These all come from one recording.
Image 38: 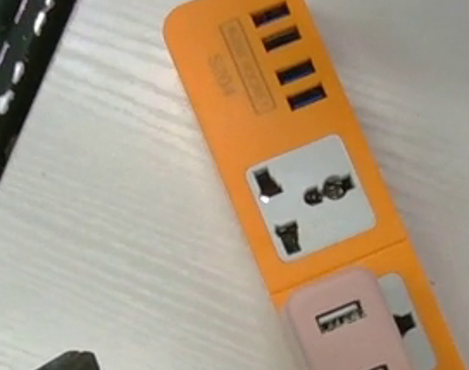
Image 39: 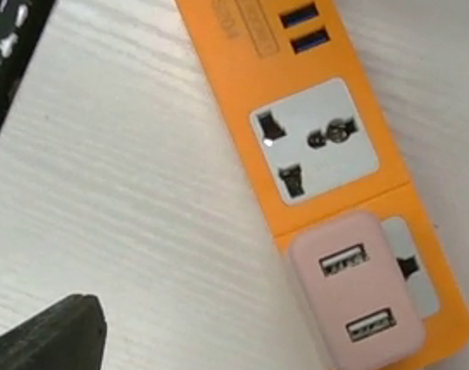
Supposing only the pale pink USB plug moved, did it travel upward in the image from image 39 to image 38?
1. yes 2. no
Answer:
2
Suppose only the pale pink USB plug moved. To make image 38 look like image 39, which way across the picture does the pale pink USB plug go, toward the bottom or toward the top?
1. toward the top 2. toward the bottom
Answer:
1
